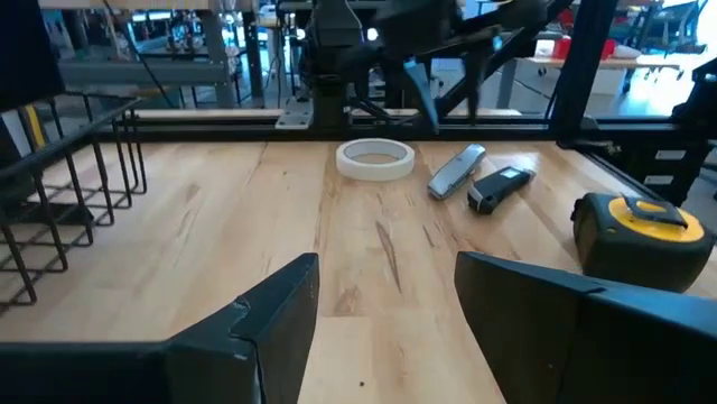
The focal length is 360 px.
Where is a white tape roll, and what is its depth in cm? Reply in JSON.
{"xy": [364, 172], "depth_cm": 43.0}
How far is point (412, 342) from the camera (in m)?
0.23
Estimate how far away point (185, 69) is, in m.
1.84
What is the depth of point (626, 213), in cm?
27.2
